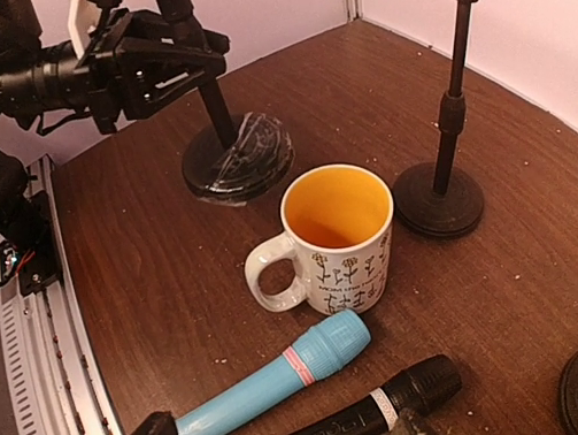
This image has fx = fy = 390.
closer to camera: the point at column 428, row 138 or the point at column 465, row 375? the point at column 465, row 375
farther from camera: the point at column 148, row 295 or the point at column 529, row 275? the point at column 148, row 295
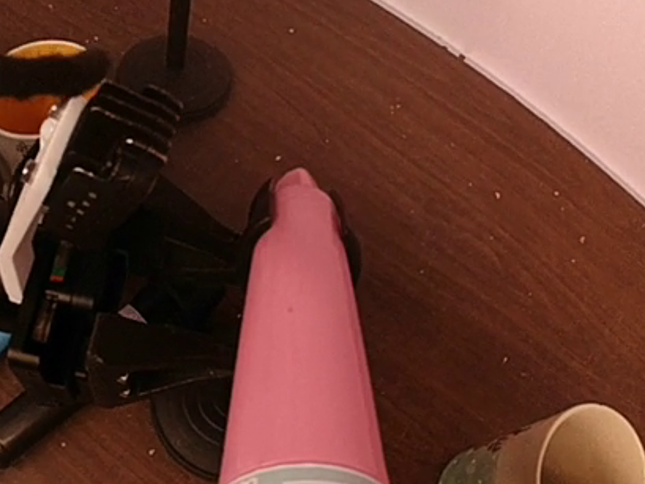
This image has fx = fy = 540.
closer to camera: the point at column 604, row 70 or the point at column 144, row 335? the point at column 144, row 335
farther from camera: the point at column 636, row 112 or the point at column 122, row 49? the point at column 636, row 112
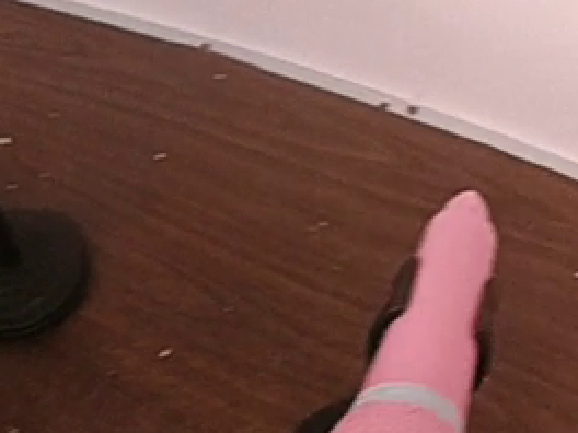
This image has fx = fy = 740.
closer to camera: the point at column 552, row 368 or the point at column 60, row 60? the point at column 552, row 368
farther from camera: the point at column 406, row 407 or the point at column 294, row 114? the point at column 294, row 114
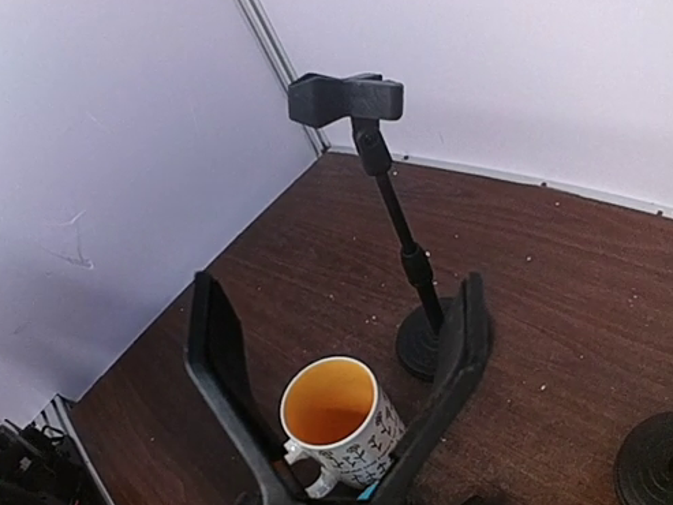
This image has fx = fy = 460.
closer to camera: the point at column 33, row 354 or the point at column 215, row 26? the point at column 33, row 354
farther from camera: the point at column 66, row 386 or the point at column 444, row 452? the point at column 66, row 386
